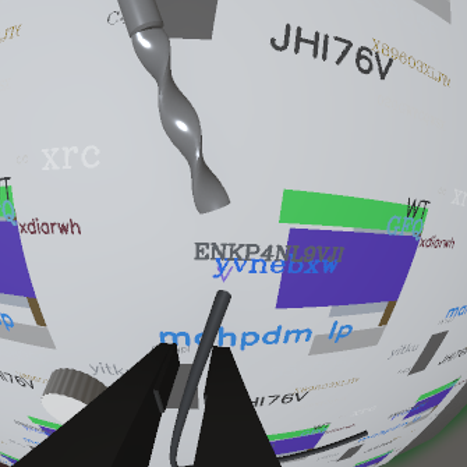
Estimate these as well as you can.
[INFO] the cap height off gripper centerline, wrist view: 0.7 in down
[INFO] measured fingertip distance to pixel (411, 211): 3.9 in
[INFO] jaw alignment to pixel (280, 303): 1.3 in right; 0.8 in up
[INFO] sideways move to the cap: 2.3 in left
